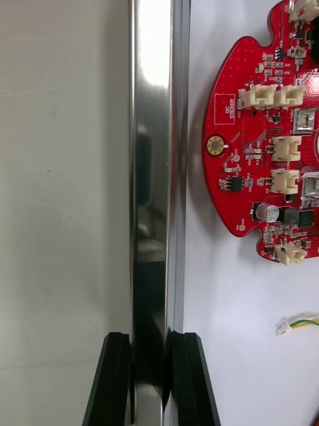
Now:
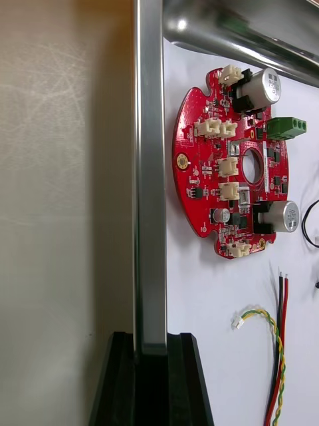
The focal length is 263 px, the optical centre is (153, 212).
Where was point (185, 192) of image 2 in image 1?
moved
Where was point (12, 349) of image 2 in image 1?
out of view
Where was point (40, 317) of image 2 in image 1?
out of view
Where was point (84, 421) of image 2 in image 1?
out of view
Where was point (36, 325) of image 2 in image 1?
out of view
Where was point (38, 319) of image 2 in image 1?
out of view
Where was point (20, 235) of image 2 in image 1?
out of view
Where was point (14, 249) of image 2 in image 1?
out of view
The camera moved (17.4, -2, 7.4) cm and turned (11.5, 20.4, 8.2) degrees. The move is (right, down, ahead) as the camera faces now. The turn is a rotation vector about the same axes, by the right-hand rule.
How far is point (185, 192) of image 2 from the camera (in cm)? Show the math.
Same point in image 1: it moved, so can't triangulate
Depth by eye ≈ 14.2 cm
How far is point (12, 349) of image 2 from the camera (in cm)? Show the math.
Same point in image 1: out of view, so can't triangulate
Depth by eye ≈ 10.1 cm
